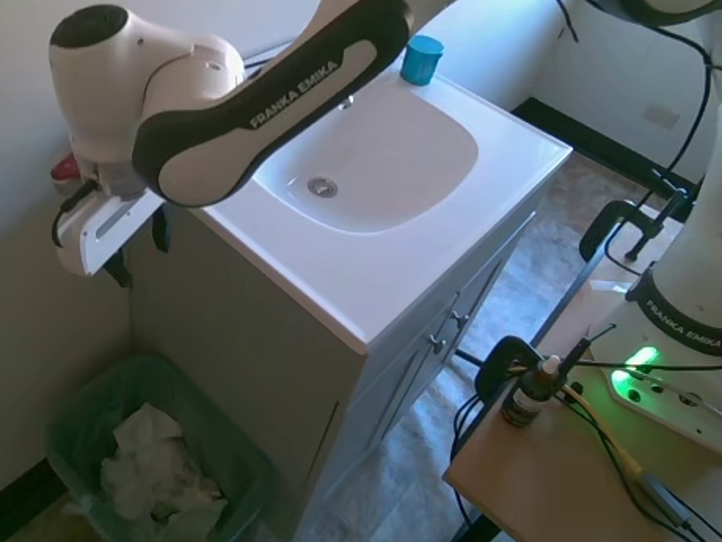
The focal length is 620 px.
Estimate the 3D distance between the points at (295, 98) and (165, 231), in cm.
35.7
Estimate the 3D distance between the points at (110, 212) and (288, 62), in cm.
28.4
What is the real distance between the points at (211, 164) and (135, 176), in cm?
15.0
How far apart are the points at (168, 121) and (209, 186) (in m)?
0.063
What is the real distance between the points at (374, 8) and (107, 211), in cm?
34.7
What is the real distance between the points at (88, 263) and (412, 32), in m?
0.399
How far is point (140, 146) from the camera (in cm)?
51.7
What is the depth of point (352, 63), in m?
0.483
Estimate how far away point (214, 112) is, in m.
0.499
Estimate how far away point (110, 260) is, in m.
0.716
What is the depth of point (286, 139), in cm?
51.6
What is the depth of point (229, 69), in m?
0.573
